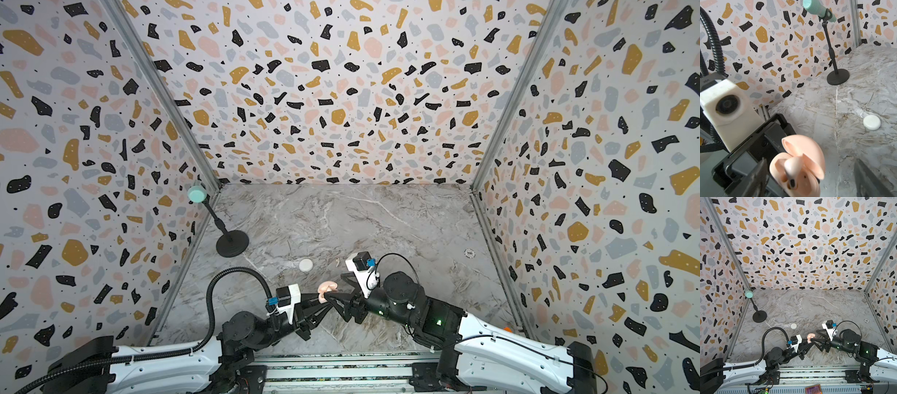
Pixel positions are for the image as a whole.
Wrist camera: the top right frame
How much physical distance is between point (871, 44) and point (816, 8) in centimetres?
48.9

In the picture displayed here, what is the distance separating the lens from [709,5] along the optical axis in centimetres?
50.3

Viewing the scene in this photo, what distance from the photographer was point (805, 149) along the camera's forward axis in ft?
0.33

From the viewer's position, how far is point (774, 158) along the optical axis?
0.12m

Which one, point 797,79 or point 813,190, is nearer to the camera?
point 813,190

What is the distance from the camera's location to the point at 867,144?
0.34m

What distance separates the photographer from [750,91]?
0.69 meters

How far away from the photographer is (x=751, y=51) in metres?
0.61

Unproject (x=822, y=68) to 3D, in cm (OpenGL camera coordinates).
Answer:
(16.0, 18.4, -79.5)

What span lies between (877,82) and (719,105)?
21.58 inches

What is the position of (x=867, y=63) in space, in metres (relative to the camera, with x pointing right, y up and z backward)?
(0.358, 0.170, -0.599)

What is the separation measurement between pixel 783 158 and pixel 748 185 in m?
0.05

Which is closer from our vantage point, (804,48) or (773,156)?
(773,156)

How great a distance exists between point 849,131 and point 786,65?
1.566ft

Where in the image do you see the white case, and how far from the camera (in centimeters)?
(872,122), 35.8 centimeters

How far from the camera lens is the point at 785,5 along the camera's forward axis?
58.8cm

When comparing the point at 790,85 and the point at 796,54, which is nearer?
the point at 796,54

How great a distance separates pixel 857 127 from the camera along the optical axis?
0.39m
